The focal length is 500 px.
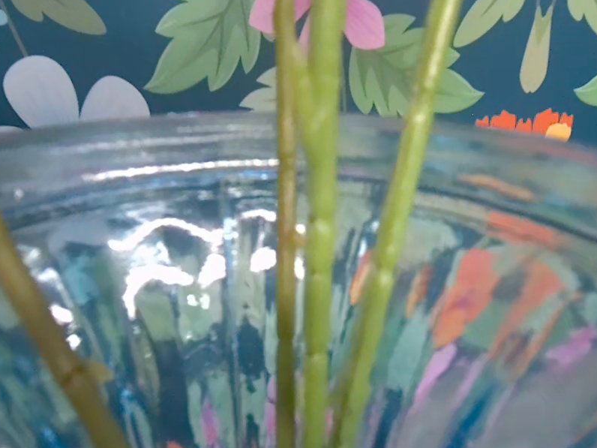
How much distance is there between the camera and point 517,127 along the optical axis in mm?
303

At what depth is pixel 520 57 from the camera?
29.1 cm

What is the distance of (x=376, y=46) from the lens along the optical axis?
276mm

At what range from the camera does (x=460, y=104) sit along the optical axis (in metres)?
0.293

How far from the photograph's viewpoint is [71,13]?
24.7cm

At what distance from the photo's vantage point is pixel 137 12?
0.252m

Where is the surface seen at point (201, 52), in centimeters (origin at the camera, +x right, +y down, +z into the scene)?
(-4.8, -7.6, 26.2)

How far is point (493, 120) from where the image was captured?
299 mm

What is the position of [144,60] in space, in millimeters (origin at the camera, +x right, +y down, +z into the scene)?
(-75, -72, 259)

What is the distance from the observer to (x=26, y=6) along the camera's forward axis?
24.3cm

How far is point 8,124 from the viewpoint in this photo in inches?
10.07

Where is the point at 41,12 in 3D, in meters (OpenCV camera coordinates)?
(-0.117, -0.088, 0.245)
